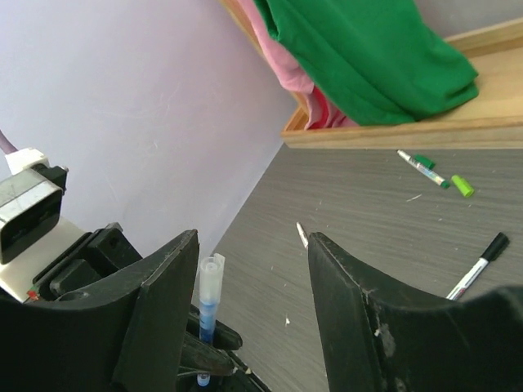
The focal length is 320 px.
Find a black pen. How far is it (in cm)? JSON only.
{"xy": [478, 265], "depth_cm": 39.4}
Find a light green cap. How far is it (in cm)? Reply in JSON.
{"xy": [463, 186], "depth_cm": 46.5}
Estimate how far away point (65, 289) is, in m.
0.186
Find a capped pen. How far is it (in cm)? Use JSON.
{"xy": [210, 298], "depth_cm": 17.9}
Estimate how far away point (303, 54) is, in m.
0.446
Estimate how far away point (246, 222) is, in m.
0.793
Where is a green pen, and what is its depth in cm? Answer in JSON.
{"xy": [424, 171], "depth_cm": 52.9}
